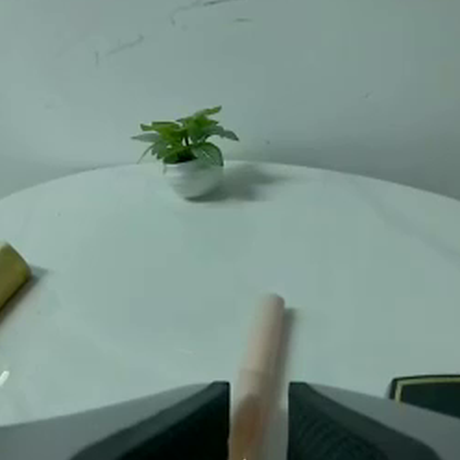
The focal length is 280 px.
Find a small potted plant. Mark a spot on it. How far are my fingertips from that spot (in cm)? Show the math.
Where the fingertips would meet: pixel (233, 375), depth: about 10.7 cm
Small potted plant: pixel (193, 161), depth: about 25.2 cm
Forward = object depth - fingertip depth = 25.2 - 10.7 = 14.5 cm
Right of the fingertips: about -4.7 cm
Down from the fingertips: about -13.1 cm
Distance = sqrt(forward^2 + right^2 + down^2) = sqrt(14.5^2 + (-4.7)^2 + (-13.1)^2) = 20.1 cm
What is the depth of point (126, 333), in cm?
17.4
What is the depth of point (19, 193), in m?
0.483
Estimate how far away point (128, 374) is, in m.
0.151
